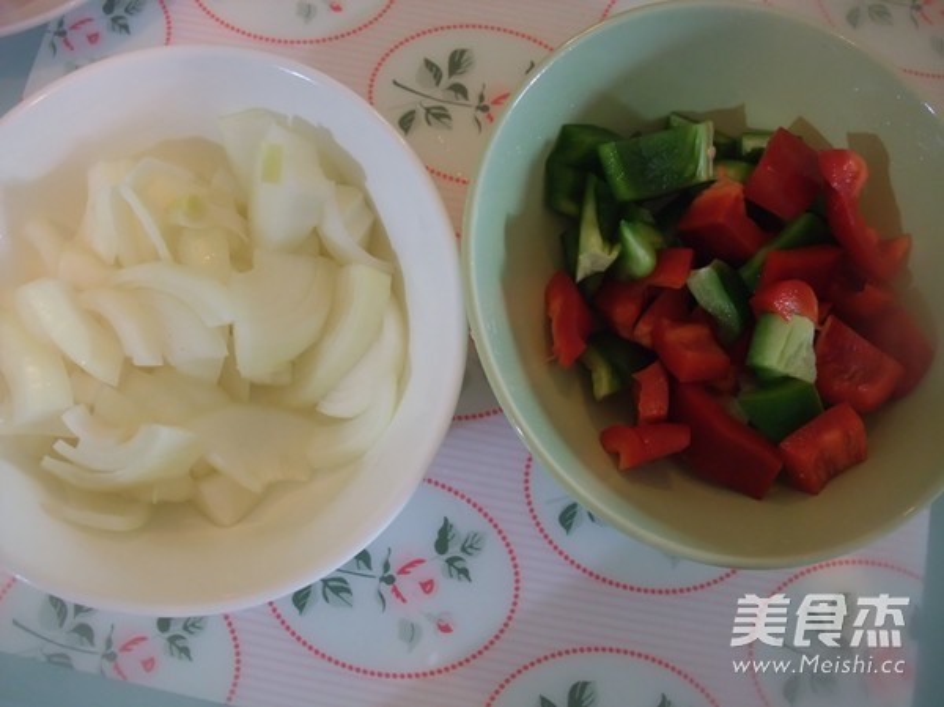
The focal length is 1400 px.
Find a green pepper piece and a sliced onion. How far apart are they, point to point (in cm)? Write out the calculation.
Green pepper piece: pixel (658, 161), depth: about 37.0 cm
Sliced onion: pixel (125, 458), depth: about 36.2 cm
Gap in the image plane: about 15.9 cm
Depth gap = 37.0 - 36.2 = 0.8 cm
Total distance = sqrt(gap in the image plane^2 + depth gap^2) = sqrt(15.9^2 + 0.8^2) = 15.9 cm
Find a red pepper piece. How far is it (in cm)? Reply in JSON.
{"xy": [853, 221], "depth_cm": 36.7}
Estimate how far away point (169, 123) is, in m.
0.39
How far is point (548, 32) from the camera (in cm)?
43.3
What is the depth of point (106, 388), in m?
0.37
